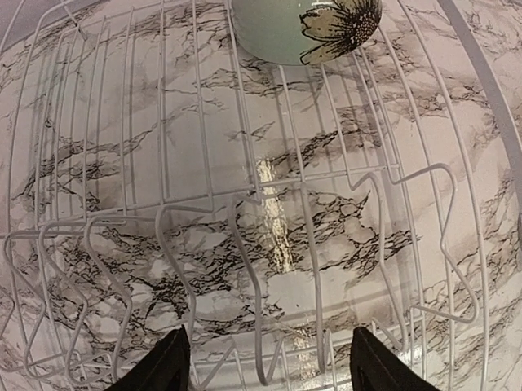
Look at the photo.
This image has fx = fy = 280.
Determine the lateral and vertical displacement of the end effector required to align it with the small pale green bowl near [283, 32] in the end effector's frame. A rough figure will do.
Right 1 cm / up 12 cm.

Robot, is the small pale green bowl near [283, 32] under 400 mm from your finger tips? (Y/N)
Y.

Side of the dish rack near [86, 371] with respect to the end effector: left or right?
Left.

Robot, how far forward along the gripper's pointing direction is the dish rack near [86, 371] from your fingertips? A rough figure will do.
3 cm.

